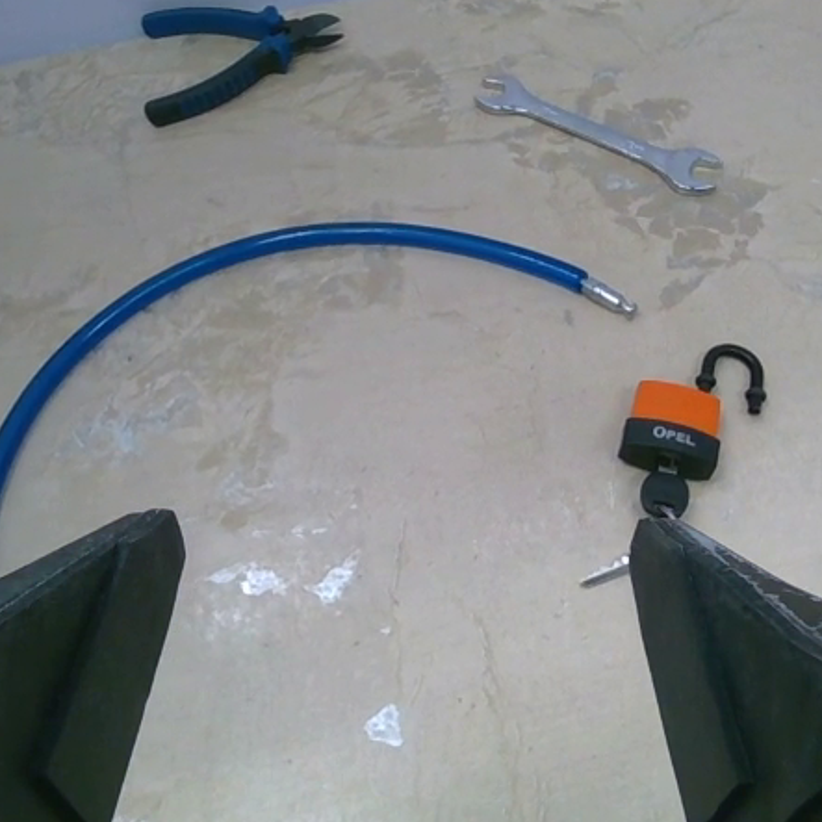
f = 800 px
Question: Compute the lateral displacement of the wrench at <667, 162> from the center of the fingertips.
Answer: right 147 mm

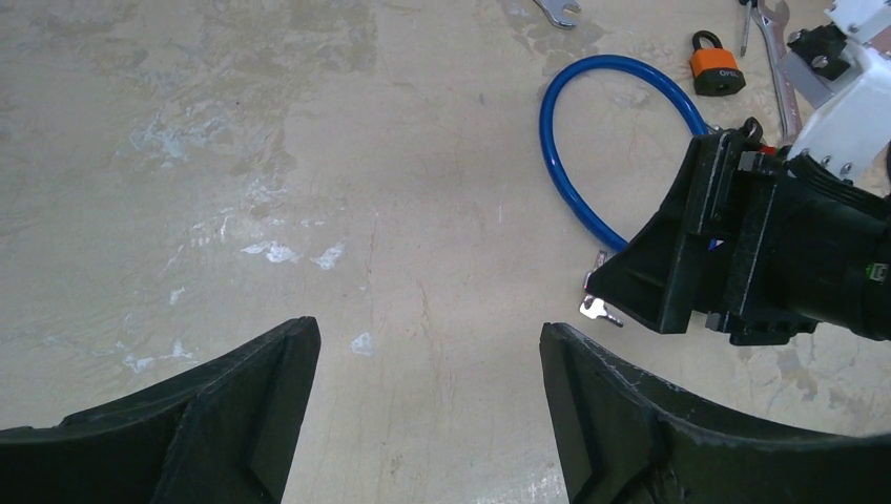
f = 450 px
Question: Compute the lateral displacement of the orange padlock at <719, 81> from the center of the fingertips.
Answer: right 268 mm

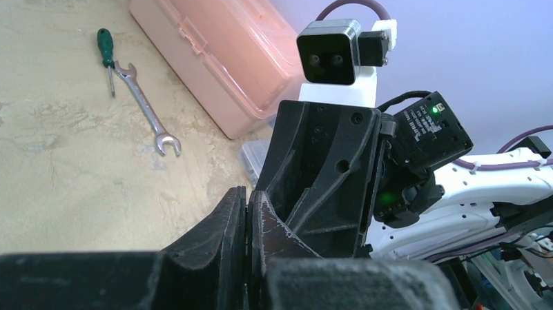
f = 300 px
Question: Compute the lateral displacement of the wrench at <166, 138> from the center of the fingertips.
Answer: left 173 mm

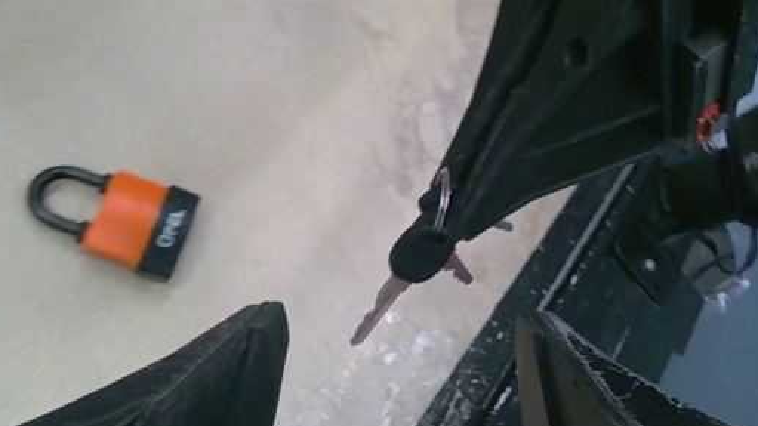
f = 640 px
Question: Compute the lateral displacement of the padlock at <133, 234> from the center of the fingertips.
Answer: left 133 mm

